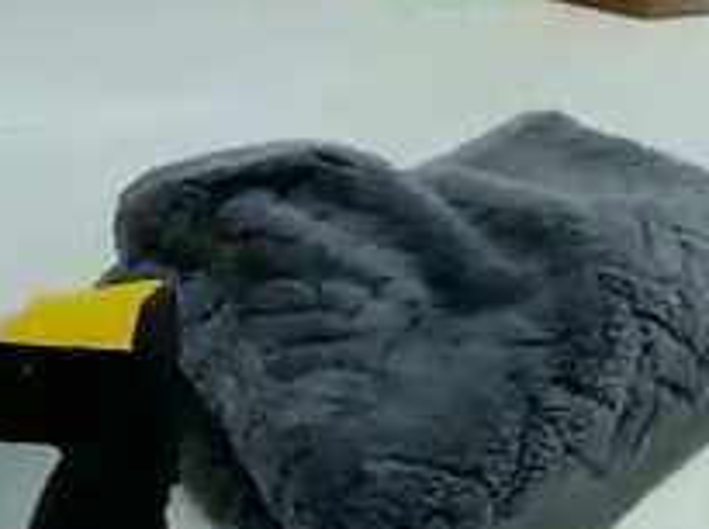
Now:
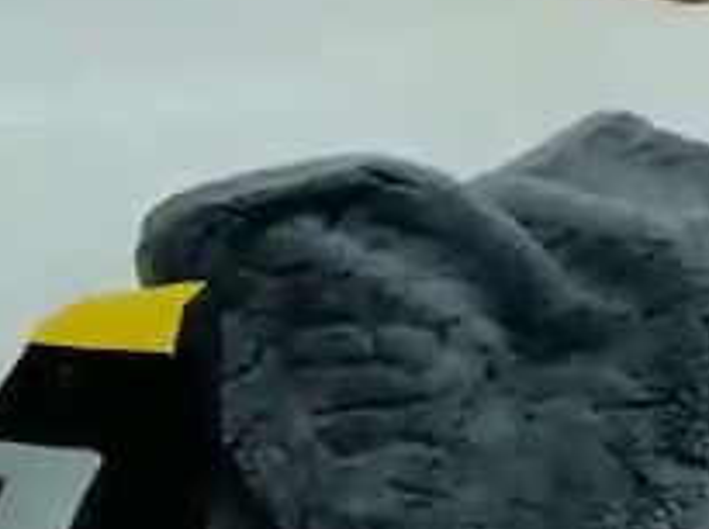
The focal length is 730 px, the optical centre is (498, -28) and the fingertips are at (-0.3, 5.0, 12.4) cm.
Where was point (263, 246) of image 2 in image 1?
[223, 215]
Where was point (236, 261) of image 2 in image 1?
[200, 227]
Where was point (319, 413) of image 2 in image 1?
[267, 351]
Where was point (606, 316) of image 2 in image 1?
[518, 276]
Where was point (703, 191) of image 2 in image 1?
[621, 179]
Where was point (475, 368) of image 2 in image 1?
[401, 316]
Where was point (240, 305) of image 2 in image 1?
[203, 266]
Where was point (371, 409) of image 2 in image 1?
[311, 345]
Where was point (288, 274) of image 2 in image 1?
[243, 240]
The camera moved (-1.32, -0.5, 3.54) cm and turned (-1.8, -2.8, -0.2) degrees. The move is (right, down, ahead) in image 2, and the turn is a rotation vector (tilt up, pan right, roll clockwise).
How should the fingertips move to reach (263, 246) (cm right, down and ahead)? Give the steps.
Same point in image 1: (223, 215)
Lens distortion: large, but it has little effect on this depth
Without the rotation = (223, 215) rotated by (1.8, 2.8, 0.2) degrees = (265, 185)
Disparity in y = 185 − 246 = -61 px
Pixels from centre = 185 − (-28) = 213 px
Depth = (focal length × move down − pixels from centre × move ahead) ÷ disparity = (730 × (-0.5) − 213 × 3.54) ÷ (-61) = (-365 − 754.02) ÷ (-61) = -1119.02 ÷ (-61) = 18.3 cm
Right of the camera ≈ -6.5 cm
Down from the camera ≈ 7.6 cm
Offset = (right, down, depth) − fingertips = (-6.5, 7.6, 18.3) − (-0.3, 5.0, 12.4) = (-6.2, 2.6, 5.9) cm
Is that point where the fingertips would close? no
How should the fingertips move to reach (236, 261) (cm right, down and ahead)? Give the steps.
Same point in image 1: (200, 227)
Lens distortion: large, but it has little effect on this depth
Without the rotation = (200, 227) rotated by (1.8, 2.8, 0.2) degrees = (243, 196)
Disparity in y = 196 − 261 = -65 px
Pixels from centre = 196 − (-28) = 224 px
Depth = (focal length × move down − pixels from centre × move ahead) ÷ disparity = (730 × (-0.5) − 224 × 3.54) ÷ (-65) = (-365 − 792.96) ÷ (-65) = -1157.96 ÷ (-65) = 17.8 cm
Right of the camera ≈ -7.1 cm
Down from the camera ≈ 7.8 cm
Offset = (right, down, depth) − fingertips = (-7.1, 7.8, 17.8) − (-0.3, 5.0, 12.4) = (-6.8, 2.8, 5.4) cm
Is that point where the fingertips would close? no
